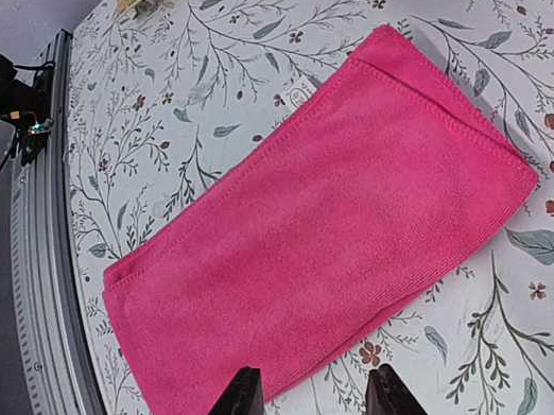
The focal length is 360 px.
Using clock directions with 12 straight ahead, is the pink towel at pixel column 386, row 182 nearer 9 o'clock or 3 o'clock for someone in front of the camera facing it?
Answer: 9 o'clock
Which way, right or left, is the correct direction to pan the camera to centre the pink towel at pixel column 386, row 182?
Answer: right
